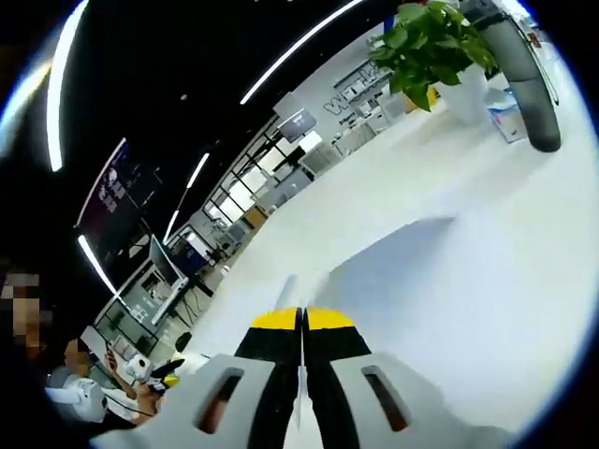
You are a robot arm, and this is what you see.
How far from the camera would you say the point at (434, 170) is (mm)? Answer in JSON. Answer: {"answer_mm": 306}
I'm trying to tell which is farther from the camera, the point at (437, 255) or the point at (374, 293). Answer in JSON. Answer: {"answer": "point at (374, 293)"}
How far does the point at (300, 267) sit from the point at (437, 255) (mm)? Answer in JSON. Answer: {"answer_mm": 300}
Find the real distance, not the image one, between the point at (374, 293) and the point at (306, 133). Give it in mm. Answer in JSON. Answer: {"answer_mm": 3212}
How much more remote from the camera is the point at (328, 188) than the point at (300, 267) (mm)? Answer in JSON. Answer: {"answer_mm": 385}
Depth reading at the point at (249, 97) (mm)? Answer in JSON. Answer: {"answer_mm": 3247}
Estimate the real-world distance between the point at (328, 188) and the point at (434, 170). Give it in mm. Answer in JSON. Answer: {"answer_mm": 532}
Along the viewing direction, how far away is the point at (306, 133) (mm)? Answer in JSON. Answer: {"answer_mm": 3030}
